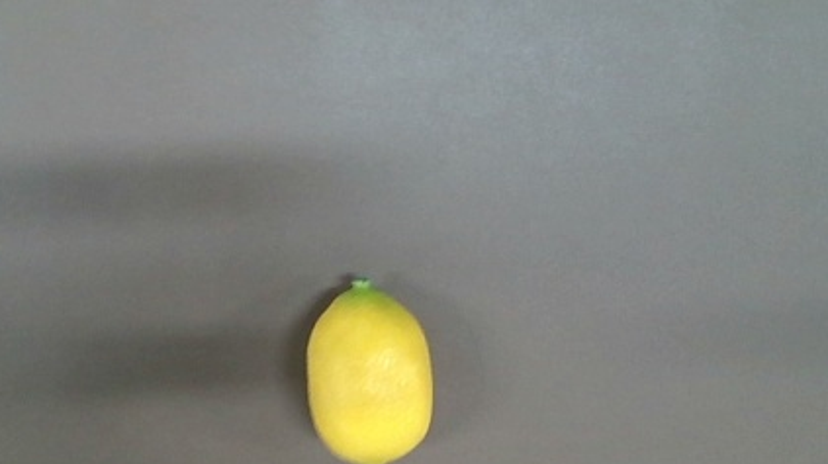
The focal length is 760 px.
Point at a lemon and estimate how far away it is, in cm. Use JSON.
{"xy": [367, 359], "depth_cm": 35.3}
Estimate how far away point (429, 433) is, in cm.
41.2
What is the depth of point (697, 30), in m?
0.368
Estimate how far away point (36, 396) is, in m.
0.407
